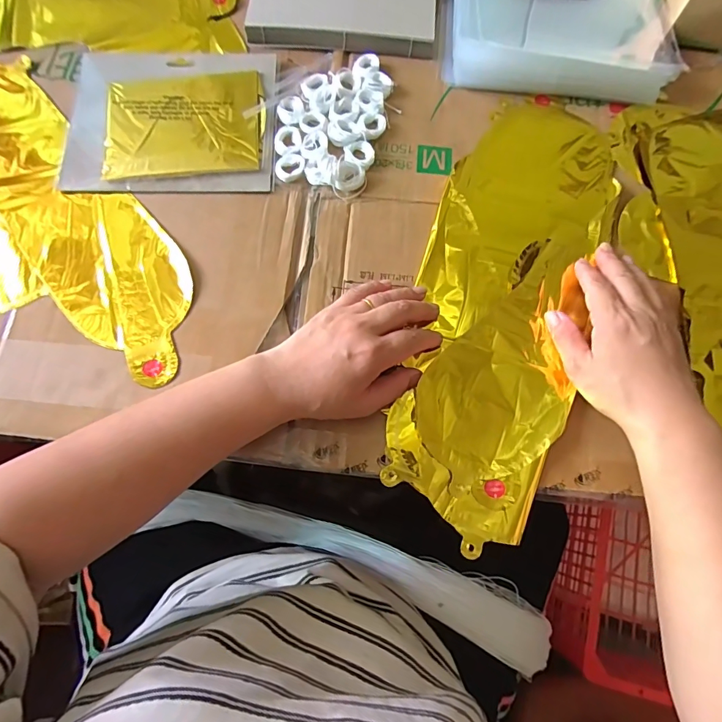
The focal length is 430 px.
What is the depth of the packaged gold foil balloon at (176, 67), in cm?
41.3
